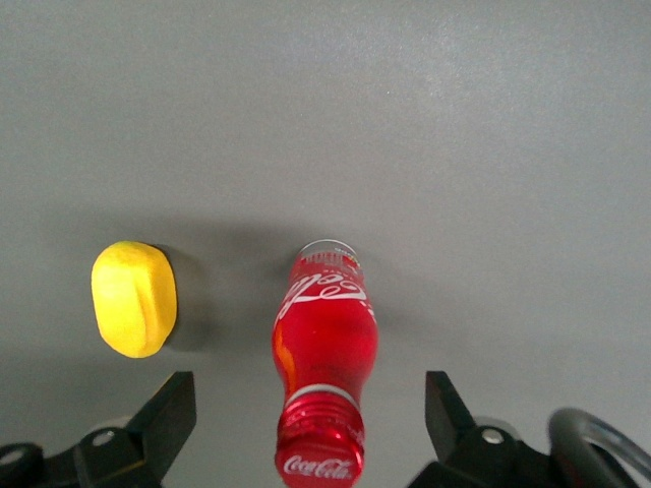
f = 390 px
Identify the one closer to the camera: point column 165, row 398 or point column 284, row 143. point column 165, row 398
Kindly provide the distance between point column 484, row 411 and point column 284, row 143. around 259 mm
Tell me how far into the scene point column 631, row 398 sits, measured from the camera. around 313 mm
